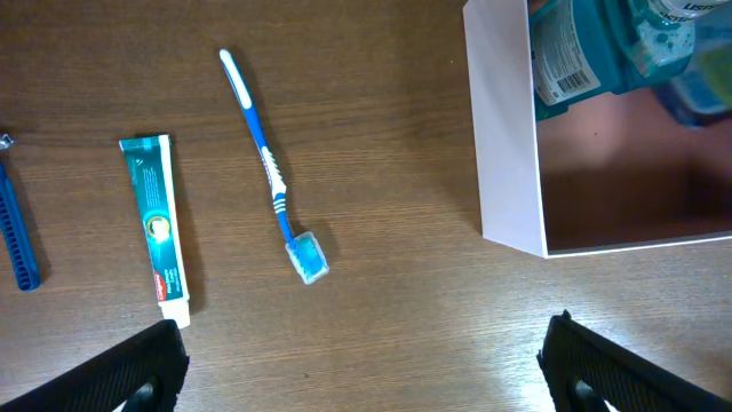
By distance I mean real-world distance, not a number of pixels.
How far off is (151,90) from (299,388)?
26.3cm

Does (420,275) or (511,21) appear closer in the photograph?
(511,21)

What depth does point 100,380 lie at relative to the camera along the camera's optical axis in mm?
66

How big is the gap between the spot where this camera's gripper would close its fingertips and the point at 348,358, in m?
0.230

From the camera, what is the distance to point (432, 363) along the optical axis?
0.312 meters

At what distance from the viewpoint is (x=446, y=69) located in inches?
11.85

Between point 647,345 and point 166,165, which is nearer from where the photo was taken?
point 166,165

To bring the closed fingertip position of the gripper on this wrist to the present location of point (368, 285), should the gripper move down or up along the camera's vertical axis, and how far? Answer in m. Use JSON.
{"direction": "down", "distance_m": 0.030}

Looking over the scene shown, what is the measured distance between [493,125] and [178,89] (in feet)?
0.781

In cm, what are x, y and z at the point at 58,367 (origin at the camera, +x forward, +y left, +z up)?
(28.6, 23.9, -12.5)

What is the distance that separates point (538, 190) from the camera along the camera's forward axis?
0.216m

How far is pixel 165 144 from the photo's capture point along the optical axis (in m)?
0.279

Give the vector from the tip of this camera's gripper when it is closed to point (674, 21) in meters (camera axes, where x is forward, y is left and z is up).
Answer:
(0.070, -0.139, 0.117)

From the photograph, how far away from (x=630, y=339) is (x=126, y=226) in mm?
434

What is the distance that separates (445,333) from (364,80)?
0.716ft

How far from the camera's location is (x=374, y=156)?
0.299 meters

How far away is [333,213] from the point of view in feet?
0.979

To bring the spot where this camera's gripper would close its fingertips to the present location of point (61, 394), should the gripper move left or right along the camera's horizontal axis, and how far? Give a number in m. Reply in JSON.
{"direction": "left", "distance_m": 0.049}

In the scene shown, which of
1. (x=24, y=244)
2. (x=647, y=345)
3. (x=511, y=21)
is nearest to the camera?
(x=511, y=21)

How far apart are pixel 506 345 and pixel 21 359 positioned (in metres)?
0.386

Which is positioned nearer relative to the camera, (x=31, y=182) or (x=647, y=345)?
(x=31, y=182)

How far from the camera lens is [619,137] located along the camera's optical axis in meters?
0.314

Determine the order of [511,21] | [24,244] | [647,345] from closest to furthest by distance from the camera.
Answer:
[511,21] < [24,244] < [647,345]

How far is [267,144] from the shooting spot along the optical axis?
28.7cm

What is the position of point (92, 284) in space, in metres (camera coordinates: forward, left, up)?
(0.285, 0.213, -0.060)

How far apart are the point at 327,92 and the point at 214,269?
0.166 metres

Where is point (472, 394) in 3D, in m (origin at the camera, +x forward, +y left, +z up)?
(0.316, -0.091, -0.160)
